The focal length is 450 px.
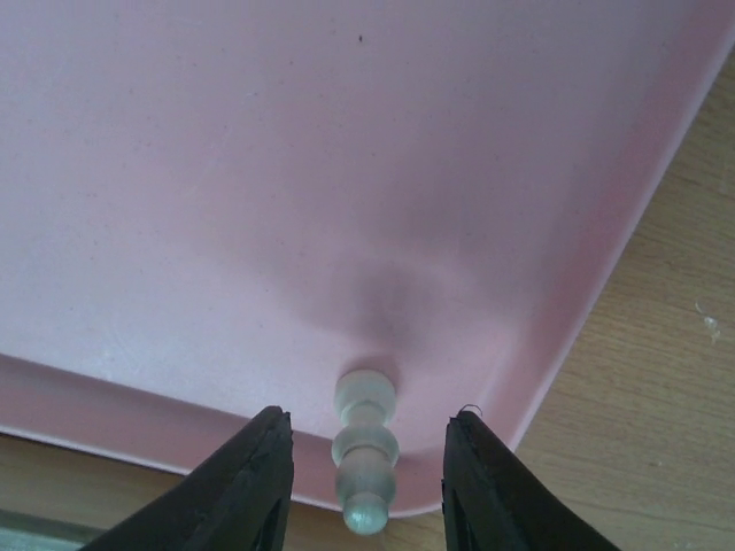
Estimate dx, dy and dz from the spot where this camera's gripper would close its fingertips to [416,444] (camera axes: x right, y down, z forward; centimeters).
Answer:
(1.3, 1.5, 3.4)

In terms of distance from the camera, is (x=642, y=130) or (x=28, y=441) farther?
(x=28, y=441)

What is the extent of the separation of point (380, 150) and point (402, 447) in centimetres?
8.3

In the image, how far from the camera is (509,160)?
103mm

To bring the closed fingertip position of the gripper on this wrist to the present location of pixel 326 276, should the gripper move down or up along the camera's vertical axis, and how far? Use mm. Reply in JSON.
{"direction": "up", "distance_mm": 34}

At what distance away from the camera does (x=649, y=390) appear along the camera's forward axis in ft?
0.421

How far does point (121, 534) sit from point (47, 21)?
99 millimetres

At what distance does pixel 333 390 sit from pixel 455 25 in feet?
0.306

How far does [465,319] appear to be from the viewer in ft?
0.382

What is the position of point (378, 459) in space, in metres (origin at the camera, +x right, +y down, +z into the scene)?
(0.002, 0.038, 0.093)

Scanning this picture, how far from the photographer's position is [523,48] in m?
0.096

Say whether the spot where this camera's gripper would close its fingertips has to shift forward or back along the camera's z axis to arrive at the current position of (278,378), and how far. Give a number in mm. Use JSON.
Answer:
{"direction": "forward", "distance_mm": 25}

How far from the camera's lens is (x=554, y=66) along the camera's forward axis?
0.318 feet

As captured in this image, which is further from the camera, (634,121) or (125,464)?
(125,464)

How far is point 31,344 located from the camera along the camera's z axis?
0.116 m

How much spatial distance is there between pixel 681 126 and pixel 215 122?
9.9 centimetres

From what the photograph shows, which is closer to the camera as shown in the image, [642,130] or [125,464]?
[642,130]

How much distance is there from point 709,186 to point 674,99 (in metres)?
0.028

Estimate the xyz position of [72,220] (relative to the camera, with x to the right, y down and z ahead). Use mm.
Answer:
(-70, -13, 105)

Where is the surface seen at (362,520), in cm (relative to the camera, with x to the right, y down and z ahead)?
(-0.1, 4.6, 8.3)

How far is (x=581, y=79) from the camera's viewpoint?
9.8cm

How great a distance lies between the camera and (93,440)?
4.43 inches

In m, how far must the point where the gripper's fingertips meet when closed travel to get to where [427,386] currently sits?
0.031

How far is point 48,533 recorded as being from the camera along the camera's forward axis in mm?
109
